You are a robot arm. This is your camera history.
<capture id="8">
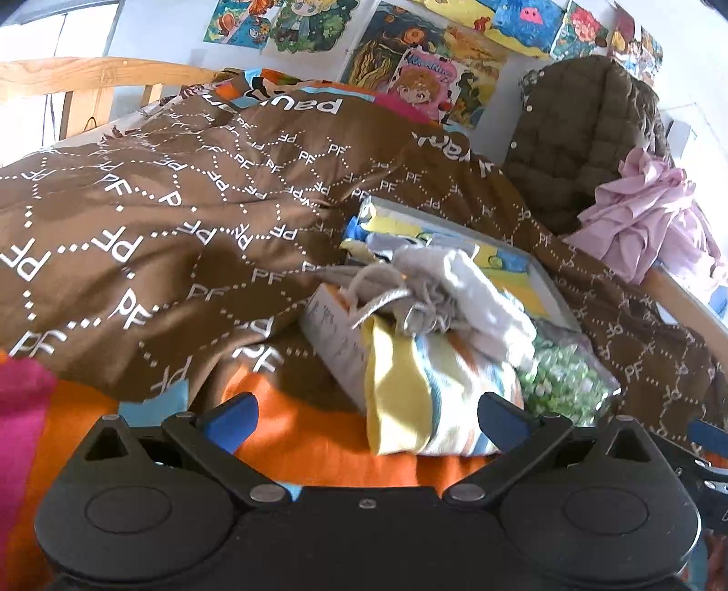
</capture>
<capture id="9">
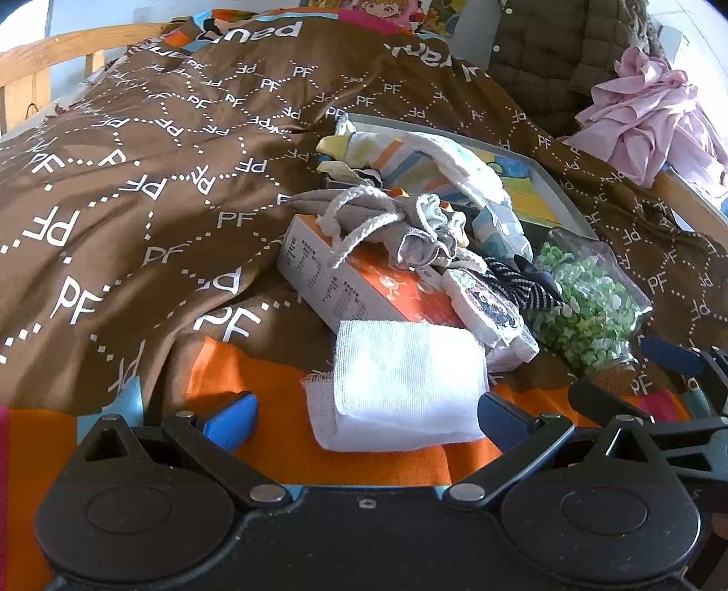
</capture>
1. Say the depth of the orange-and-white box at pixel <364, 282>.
It's about 18.9 centimetres away.
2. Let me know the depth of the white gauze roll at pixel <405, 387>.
The white gauze roll at pixel <405, 387> sits about 15.5 centimetres away.
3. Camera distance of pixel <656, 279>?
About 33.2 centimetres from the camera.
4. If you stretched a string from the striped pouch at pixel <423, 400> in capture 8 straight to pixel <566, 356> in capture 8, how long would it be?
Roughly 24.1 centimetres in a straight line.
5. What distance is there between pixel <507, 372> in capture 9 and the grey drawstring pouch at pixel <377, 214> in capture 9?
Roughly 16.6 centimetres.
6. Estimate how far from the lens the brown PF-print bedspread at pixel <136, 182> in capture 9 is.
19.2 centimetres.
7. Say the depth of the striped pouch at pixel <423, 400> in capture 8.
20.7 centimetres.
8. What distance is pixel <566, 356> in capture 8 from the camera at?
Its depth is about 34.7 centimetres.
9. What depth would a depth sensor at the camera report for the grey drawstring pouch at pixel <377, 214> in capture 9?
Looks like 16.3 centimetres.
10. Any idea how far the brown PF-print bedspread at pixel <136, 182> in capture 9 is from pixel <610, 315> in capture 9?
Around 40.6 centimetres.
